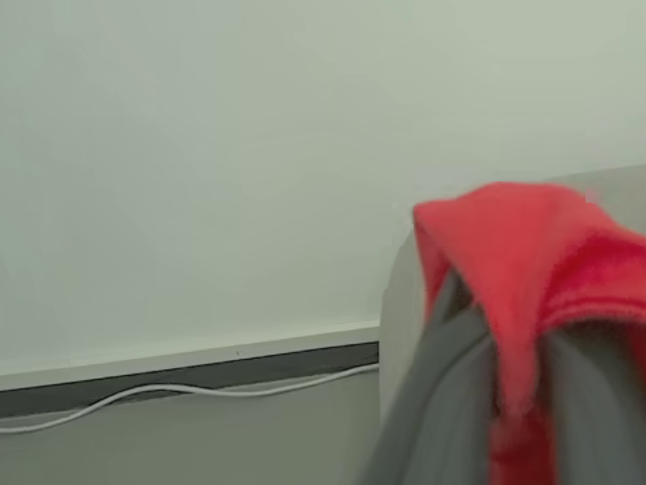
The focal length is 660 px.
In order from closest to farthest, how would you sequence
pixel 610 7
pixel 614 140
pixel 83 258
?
pixel 610 7
pixel 614 140
pixel 83 258

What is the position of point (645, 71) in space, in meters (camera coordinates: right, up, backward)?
(0.325, 0.173, -0.615)

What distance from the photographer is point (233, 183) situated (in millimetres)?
724

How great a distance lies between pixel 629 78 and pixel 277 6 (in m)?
0.355

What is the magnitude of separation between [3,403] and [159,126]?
0.394 meters

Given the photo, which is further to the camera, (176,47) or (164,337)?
(164,337)

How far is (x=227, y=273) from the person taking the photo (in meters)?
0.785

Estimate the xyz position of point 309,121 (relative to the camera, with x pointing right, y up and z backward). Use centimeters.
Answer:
(-1.2, 12.1, -68.1)

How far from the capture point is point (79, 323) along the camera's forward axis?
2.716 feet

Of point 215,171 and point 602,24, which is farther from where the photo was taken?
point 215,171

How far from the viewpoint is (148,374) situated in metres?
0.852

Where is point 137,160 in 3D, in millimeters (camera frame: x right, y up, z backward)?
(-176, 83, -716)

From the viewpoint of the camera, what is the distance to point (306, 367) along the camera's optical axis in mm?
823

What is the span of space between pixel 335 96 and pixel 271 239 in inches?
7.09

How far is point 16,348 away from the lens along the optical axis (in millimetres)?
850

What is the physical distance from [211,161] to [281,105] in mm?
94

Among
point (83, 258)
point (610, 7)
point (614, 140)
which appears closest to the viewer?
point (610, 7)

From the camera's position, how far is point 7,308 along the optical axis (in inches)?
32.31

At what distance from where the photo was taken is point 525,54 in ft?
2.038

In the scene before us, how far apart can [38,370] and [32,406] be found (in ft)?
0.155

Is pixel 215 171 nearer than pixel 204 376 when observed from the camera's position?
Yes

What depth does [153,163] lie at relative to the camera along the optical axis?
2.351 feet

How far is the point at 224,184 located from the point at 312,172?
88 mm
